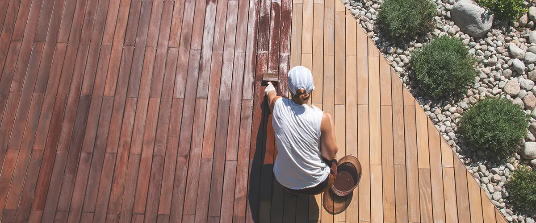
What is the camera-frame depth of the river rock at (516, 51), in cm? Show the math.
Edge pixels: (508, 46), (524, 57)
Actual size parallel to the image plane ≈ 20.2 cm
Size in pixels = √((524 - 508)² + (57 - 46)²) = 19 px
Focal length ≈ 370 px
Depth = focal length · actual size / size in pixels = 370 · 20.2 / 19 = 393.4 cm
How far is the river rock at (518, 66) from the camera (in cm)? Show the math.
Edge pixels: (518, 59), (518, 73)
Actual size parallel to the image plane ≈ 14.9 cm
Size in pixels = 73 - 59 = 14 px
Depth = focal length · actual size / size in pixels = 370 · 14.9 / 14 = 393.8 cm
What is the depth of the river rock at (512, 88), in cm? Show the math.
Edge pixels: (513, 78), (513, 96)
Actual size parallel to the image plane ≈ 18.3 cm
Size in pixels = 96 - 78 = 18 px
Depth = focal length · actual size / size in pixels = 370 · 18.3 / 18 = 376.2 cm
